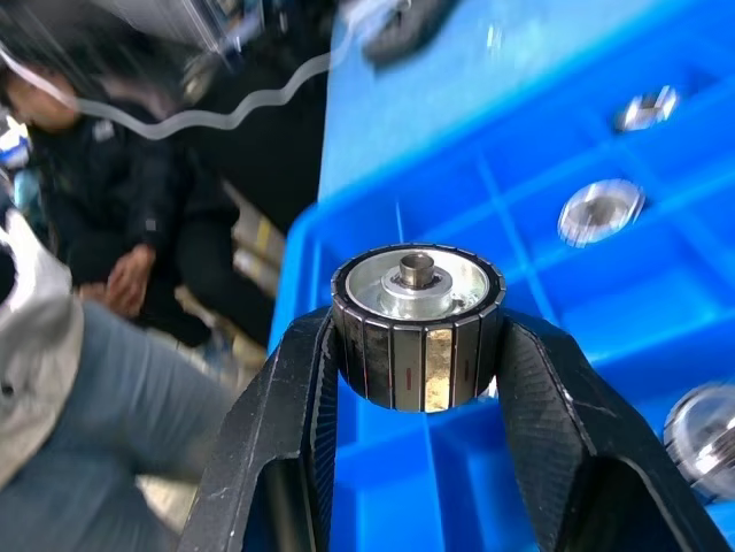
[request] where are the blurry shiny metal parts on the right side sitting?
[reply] in the blue tray's compartments
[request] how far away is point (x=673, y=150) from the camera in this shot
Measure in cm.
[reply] 19.0
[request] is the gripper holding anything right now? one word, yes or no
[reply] yes
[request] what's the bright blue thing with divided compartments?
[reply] a plastic parts tray
